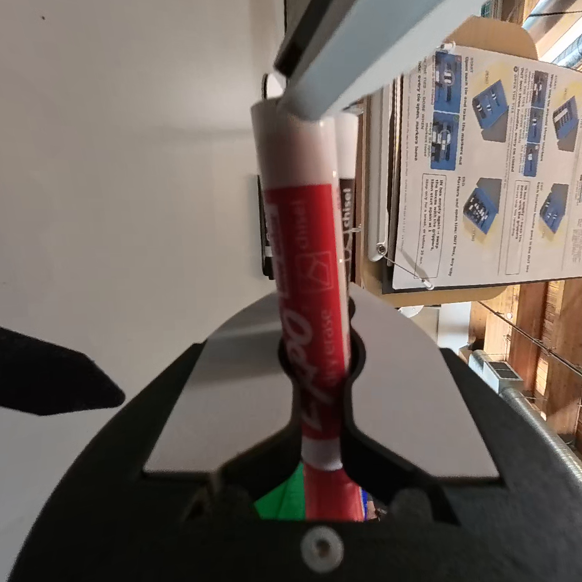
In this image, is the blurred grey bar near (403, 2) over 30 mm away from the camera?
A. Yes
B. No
A. Yes
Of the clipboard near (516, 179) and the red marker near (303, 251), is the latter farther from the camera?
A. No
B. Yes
A. No
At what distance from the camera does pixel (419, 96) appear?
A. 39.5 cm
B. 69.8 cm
A. 39.5 cm
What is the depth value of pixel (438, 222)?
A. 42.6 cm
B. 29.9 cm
A. 42.6 cm
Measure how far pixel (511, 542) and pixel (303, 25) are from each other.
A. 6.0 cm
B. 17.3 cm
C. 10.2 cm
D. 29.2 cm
C. 10.2 cm
